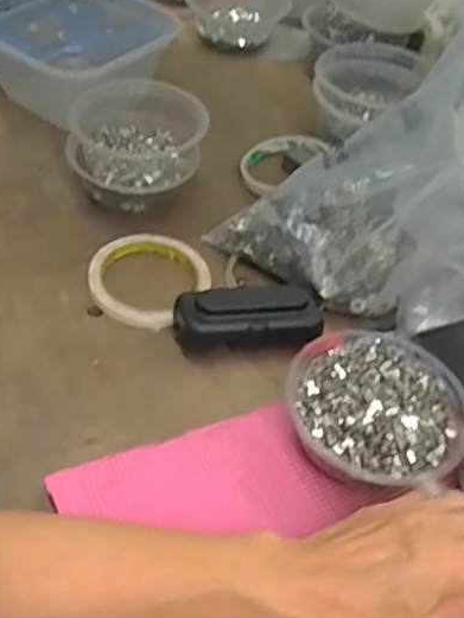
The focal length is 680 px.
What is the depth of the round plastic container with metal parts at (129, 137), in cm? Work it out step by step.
Endpoints: (68, 128), (208, 128)
Real span ≈ 12.5 cm
Span in pixels = 208 − 68 = 140 px
Distance = focal length × real span / span in pixels = 680 × 12.5 / 140 = 60.7 cm
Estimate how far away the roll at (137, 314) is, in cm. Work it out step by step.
Endpoints: (87, 282), (211, 282)
Real span ≈ 10.1 cm
Span in pixels = 211 − 87 = 124 px
Distance = focal length × real span / span in pixels = 680 × 10.1 / 124 = 55.4 cm
